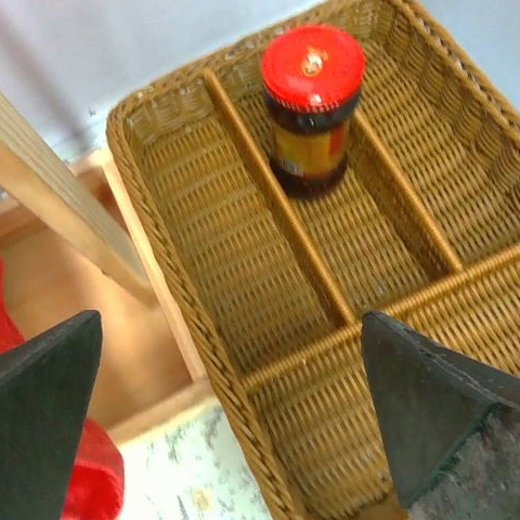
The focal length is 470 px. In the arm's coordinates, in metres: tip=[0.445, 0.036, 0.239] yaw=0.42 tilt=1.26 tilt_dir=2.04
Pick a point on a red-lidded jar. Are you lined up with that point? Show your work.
Red-lidded jar: at (313, 65)
Where the gripper would land if it went straight down: (280, 396)
Gap right in the image: about 0.038 m
Gap up in the image: about 0.187 m
Image right, in the arm's axes = (cos(yaw), sin(yaw)) = (cos(0.42), sin(0.42)) = (0.913, 0.408)
Image up, in the arm's axes = (-sin(yaw), cos(yaw)) = (-0.408, 0.913)
Move = gap right * image right + gap up * image up = 0.038 * (0.913, 0.408) + 0.187 * (-0.408, 0.913) = (-0.042, 0.186) m
New position = tip + move = (0.445, 0.036) + (-0.042, 0.186) = (0.403, 0.222) m
Length of the move = sqrt((-0.042)^2 + 0.186^2) = 0.191 m
Lined up (within 0.02 m)? 0.191 >= 0.02, so no
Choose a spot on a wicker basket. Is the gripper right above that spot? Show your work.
Wicker basket: at (494, 205)
Where the gripper would land if it went straight down: (280, 396)
Gap right in the image: about 0.185 m
Gap up in the image: about 0.151 m
Image right, in the arm's axes = (cos(yaw), sin(yaw)) = (cos(0.42), sin(0.42)) = (0.913, 0.408)
Image up, in the arm's axes = (-sin(yaw), cos(yaw)) = (-0.408, 0.913)
Move = gap right * image right + gap up * image up = 0.185 * (0.913, 0.408) + 0.151 * (-0.408, 0.913) = (0.107, 0.213) m
New position = tip + move = (0.445, 0.036) + (0.107, 0.213) = (0.552, 0.249) m
Length of the move = sqrt(0.107^2 + 0.213^2) = 0.238 m
Lined up (within 0.02 m)? 0.238 >= 0.02, so no
